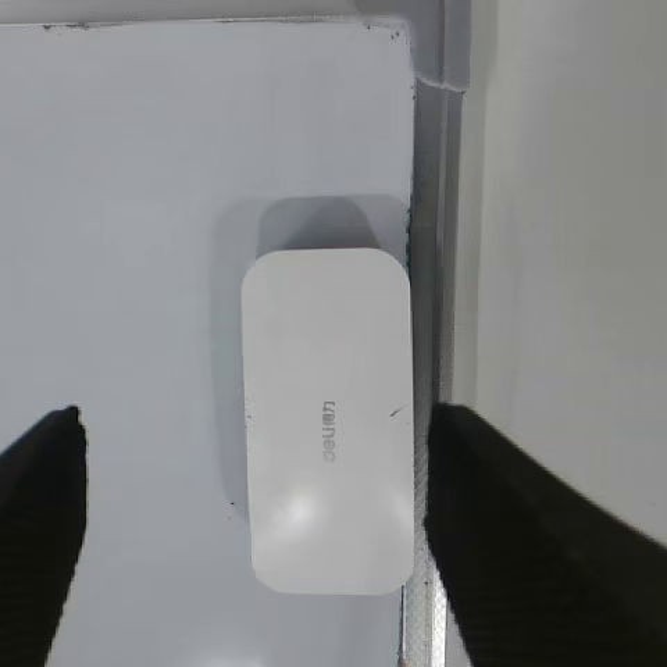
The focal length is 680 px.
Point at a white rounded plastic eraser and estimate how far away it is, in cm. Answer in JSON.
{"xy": [328, 350], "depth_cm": 27.2}
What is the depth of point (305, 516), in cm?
28.4
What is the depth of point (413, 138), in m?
0.262
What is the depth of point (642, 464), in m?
0.278
